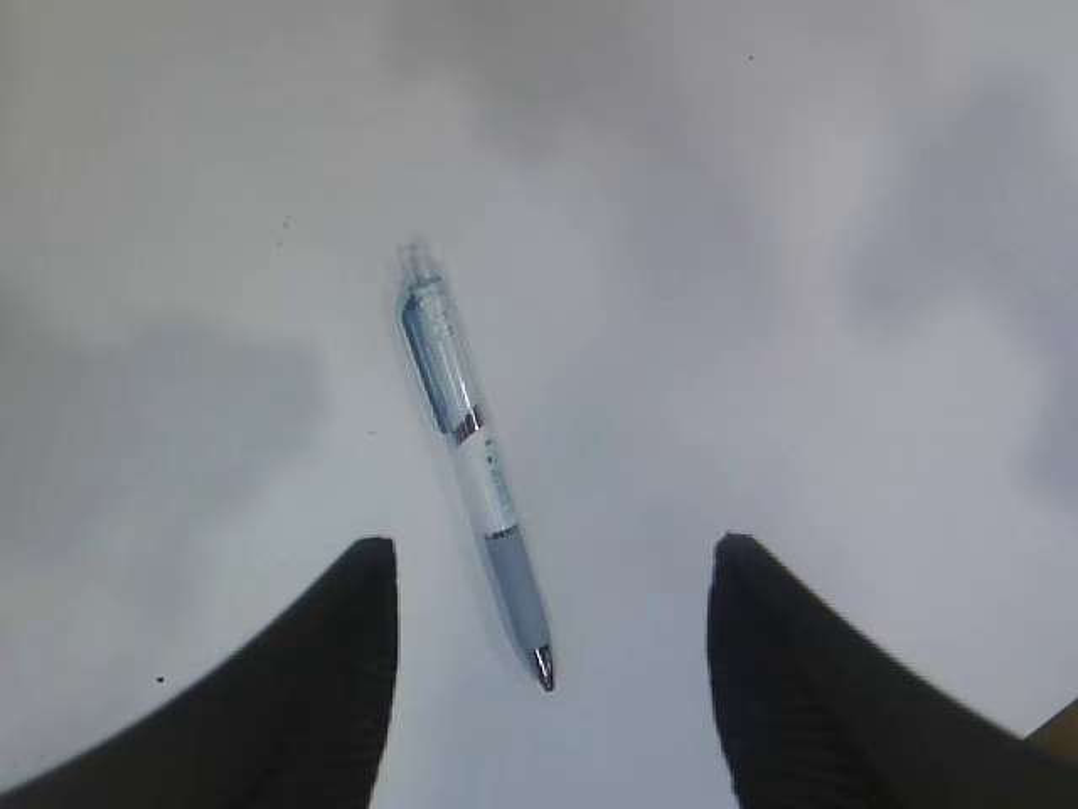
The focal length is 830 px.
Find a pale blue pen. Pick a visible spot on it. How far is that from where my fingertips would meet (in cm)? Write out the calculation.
Where the fingertips would meet: at (555, 596), depth ≈ 12.0 cm
Pale blue pen: at (428, 316), depth ≈ 25.7 cm
Ahead = object depth - fingertip depth = 25.7 - 12.0 = 13.7 cm
Right of the fingertips ≈ -3.7 cm
Down from the fingertips ≈ -5.1 cm
Distance = √(ahead² + right² + down²) = √(13.7² + (-3.7)² + (-5.1)²) = 15.1 cm
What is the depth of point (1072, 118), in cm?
29.4
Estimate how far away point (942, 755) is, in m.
0.069
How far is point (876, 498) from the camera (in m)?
0.289
